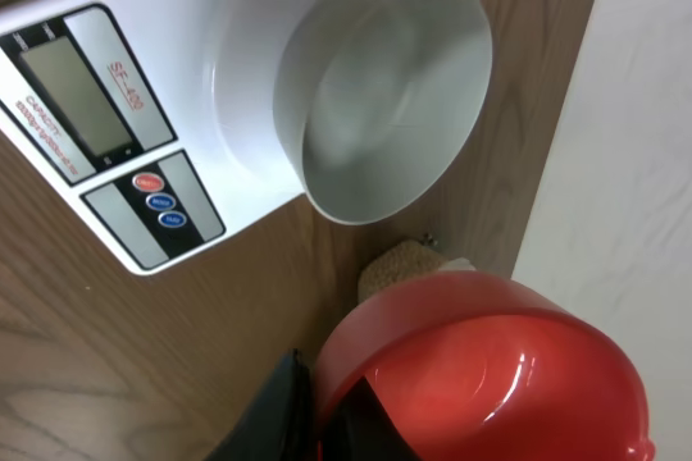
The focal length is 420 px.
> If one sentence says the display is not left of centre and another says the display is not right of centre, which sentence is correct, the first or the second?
the second
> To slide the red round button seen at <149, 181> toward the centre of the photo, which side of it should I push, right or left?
left
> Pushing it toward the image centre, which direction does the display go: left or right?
right
